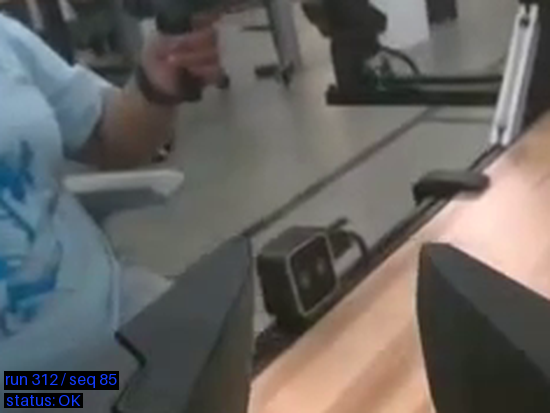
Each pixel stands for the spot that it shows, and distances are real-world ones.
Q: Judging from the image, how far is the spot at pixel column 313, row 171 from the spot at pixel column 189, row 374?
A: 265.1 centimetres
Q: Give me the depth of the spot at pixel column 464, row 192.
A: 62.5 centimetres
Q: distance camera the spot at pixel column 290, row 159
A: 289.0 centimetres
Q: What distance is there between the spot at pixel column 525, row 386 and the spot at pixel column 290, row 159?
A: 282.4 centimetres
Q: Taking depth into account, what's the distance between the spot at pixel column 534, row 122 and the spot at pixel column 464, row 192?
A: 16.9 centimetres
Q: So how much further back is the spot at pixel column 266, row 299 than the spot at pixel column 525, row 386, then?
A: 40.6 centimetres
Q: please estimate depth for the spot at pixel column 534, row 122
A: 74.2 centimetres
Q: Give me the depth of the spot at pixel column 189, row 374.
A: 6.8 centimetres
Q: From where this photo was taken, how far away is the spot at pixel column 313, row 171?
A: 271.1 centimetres
